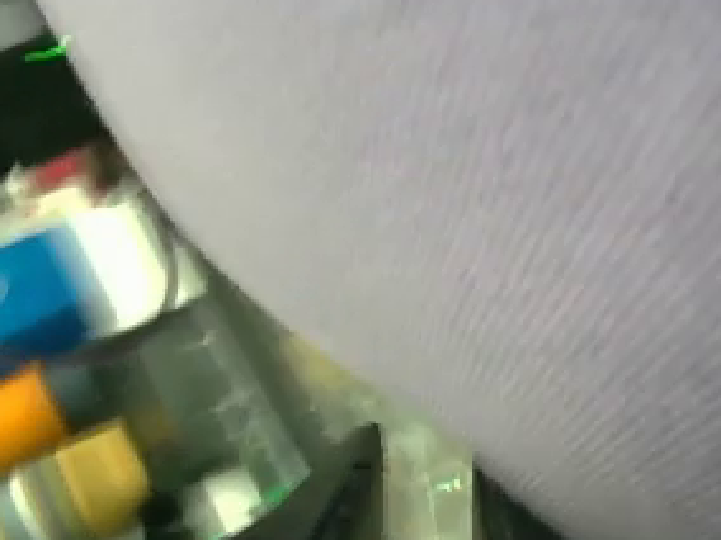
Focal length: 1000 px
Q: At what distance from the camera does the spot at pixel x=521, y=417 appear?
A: That's 9.5cm.
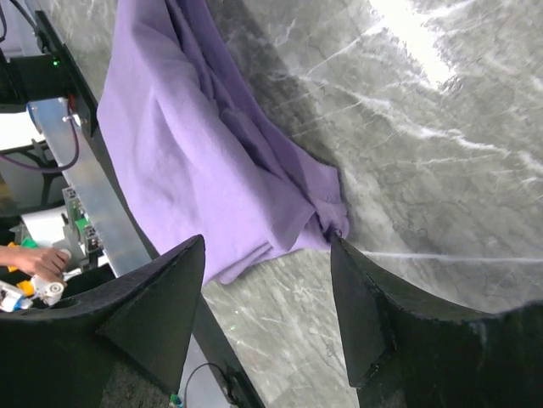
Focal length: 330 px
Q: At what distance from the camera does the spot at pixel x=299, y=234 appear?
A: That's 18.2cm.
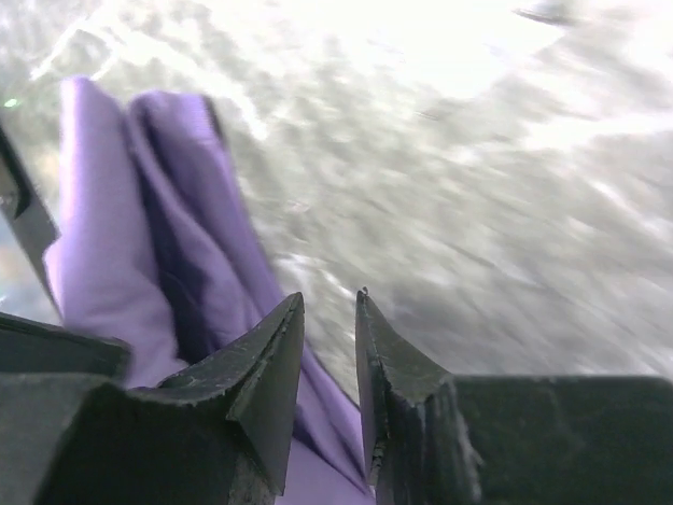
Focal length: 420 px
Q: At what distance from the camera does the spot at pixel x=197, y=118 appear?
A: That's 19.0cm.
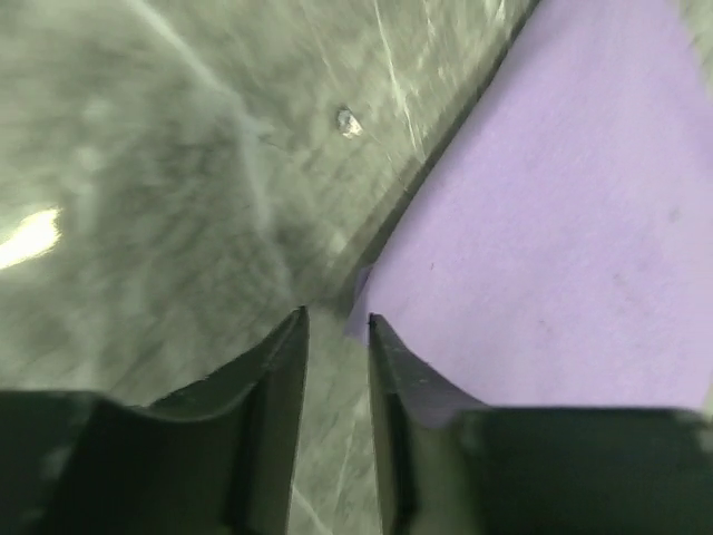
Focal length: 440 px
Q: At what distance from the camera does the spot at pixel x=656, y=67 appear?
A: That's 24.1cm.
